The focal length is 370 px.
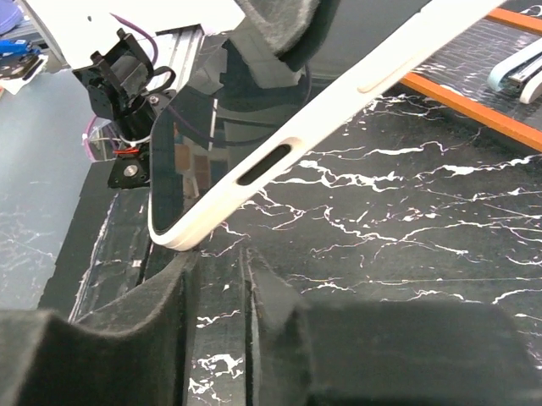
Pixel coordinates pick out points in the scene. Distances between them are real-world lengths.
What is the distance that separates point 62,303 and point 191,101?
0.358 m

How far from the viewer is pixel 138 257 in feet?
1.354

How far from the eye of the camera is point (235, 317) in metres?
0.352

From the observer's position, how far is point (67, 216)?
1.545ft

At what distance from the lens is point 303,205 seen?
1.363 ft

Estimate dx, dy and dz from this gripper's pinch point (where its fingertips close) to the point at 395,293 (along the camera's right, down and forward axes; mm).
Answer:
(133, 63, 194)

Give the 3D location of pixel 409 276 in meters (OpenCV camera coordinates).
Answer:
(0.127, 0.068, 0.349)

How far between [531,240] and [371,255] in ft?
0.457

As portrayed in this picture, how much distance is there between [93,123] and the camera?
0.585m

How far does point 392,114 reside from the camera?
1.558 ft

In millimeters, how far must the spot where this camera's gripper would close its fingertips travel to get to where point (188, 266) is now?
31

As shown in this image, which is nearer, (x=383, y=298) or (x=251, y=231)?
(x=383, y=298)

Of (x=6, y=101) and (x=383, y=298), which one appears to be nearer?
(x=383, y=298)

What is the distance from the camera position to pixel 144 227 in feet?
1.445

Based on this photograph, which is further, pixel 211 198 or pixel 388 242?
pixel 388 242

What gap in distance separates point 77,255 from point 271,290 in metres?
0.413

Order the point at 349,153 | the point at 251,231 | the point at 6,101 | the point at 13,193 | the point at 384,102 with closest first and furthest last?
the point at 251,231 < the point at 349,153 < the point at 384,102 < the point at 13,193 < the point at 6,101

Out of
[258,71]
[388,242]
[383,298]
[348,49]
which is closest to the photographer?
[348,49]

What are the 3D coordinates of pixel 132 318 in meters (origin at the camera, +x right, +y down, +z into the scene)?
(-0.027, 0.023, 0.070)

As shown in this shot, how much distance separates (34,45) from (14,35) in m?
0.085

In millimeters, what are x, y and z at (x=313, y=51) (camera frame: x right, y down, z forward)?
(12, -42, 103)

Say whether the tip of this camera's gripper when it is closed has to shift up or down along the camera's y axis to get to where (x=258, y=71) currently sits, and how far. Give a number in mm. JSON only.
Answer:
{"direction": "up", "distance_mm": 61}

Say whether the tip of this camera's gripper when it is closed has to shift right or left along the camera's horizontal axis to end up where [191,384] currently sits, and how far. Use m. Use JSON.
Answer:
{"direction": "left", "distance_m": 0.050}

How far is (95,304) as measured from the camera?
1.267 feet

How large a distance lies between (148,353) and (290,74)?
0.264ft

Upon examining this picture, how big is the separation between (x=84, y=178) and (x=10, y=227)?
0.396 feet

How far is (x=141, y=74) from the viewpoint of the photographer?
1.459 feet
